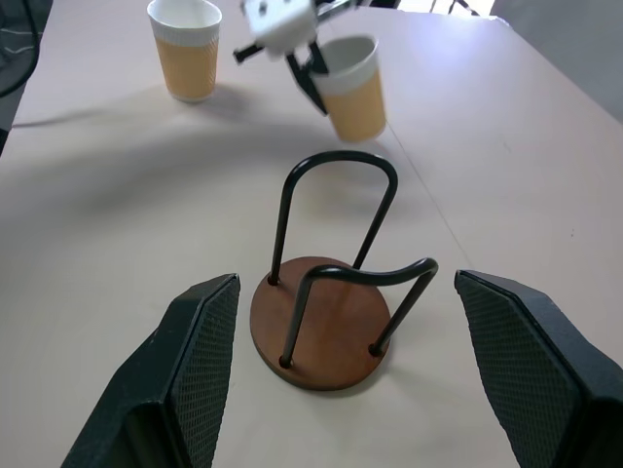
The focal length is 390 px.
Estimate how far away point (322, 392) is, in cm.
24.5
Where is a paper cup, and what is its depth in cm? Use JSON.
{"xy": [171, 15], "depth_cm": 41.3}
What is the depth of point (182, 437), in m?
0.062
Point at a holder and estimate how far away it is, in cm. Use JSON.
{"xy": [347, 331], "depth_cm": 26.5}
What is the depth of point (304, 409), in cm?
23.7
